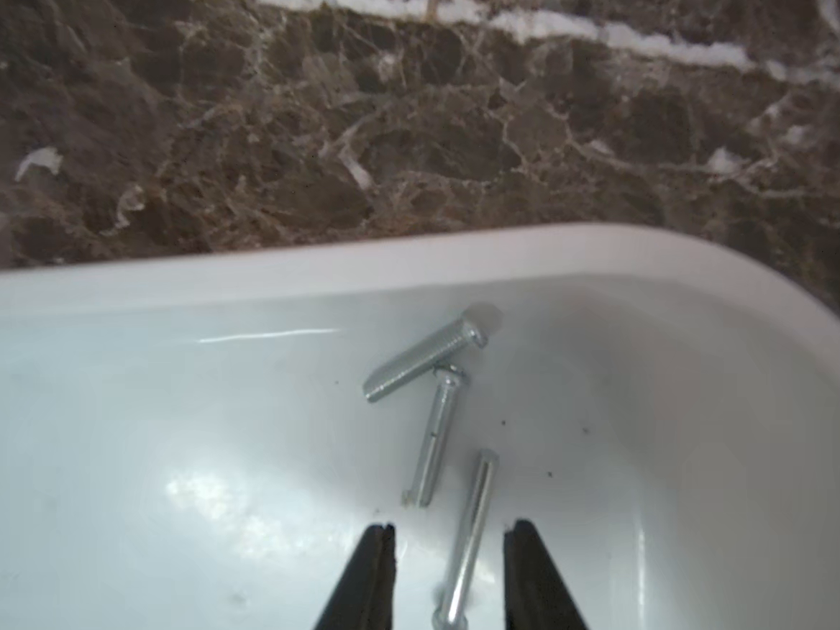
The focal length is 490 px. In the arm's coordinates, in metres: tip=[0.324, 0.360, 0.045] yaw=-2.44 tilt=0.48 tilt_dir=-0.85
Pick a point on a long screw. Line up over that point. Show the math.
Long screw: pixel (467, 540)
Spot straight below the gripper: (445, 491)
Error right in the picture ≈ 0.005 m
Error up in the picture ≈ -0.012 m
Picture right, in the arm's axes = (cos(yaw), sin(yaw)) = (cos(-2.44), sin(-2.44)) = (-0.764, -0.645)
Picture up, in the arm's axes = (-sin(yaw), cos(yaw)) = (0.645, -0.764)
Move = error right * picture right + error up * picture up = 0.005 * (-0.764, -0.645) + (-0.012) * (0.645, -0.764) = (-0.012, 0.006) m
New position = tip + move = (0.324, 0.360) + (-0.012, 0.006) = (0.312, 0.366) m
Distance to move = sqrt((-0.012)^2 + 0.006^2) = 0.013 m
Already lined up (within 0.02 m)? 0.013 < 0.02, so yes
